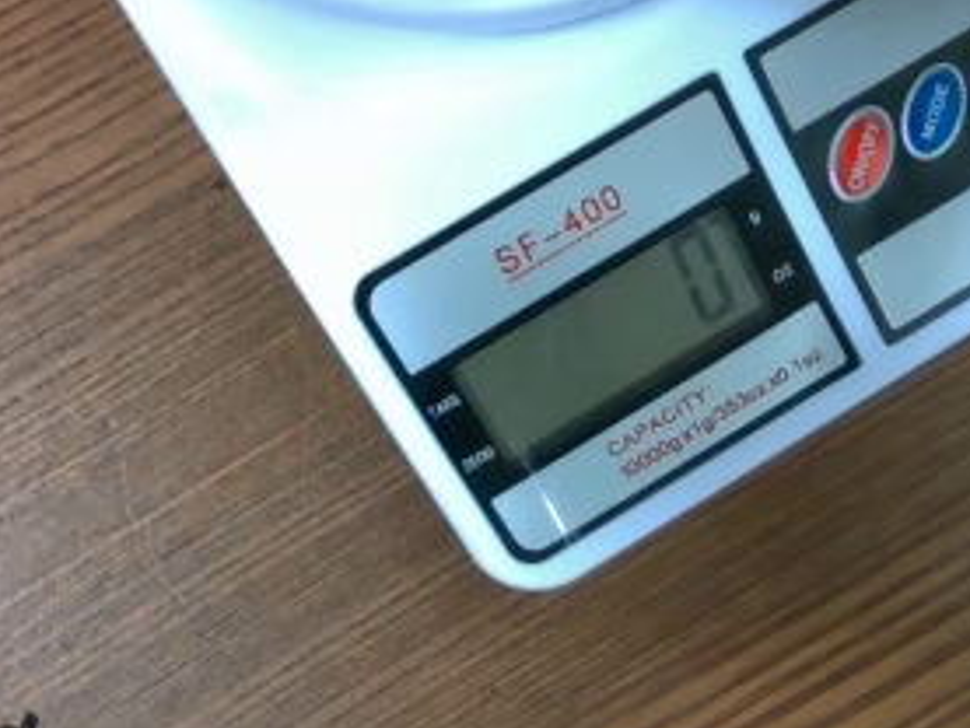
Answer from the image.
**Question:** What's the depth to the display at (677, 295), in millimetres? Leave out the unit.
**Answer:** 187

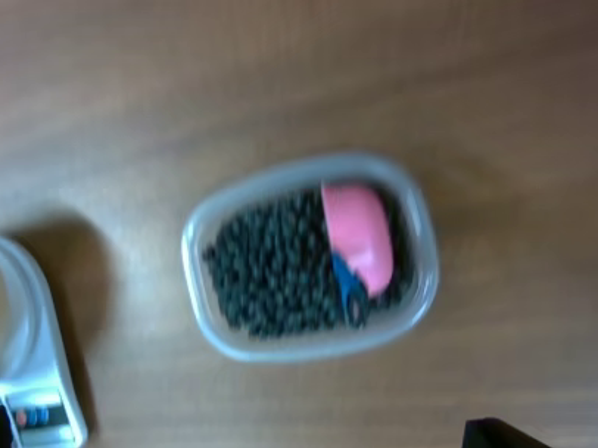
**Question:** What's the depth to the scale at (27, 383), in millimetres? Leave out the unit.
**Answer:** 447

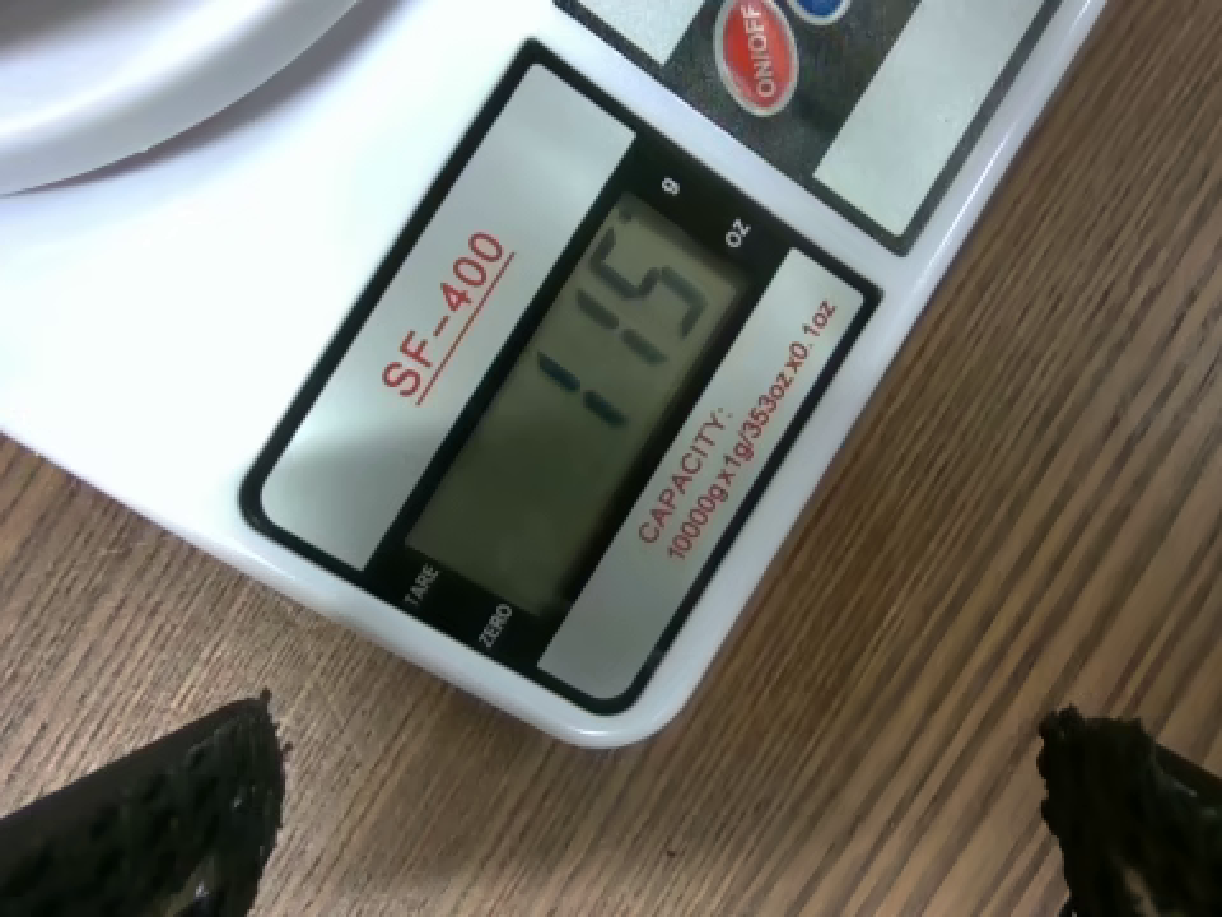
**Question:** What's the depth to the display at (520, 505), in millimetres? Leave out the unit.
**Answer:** 104

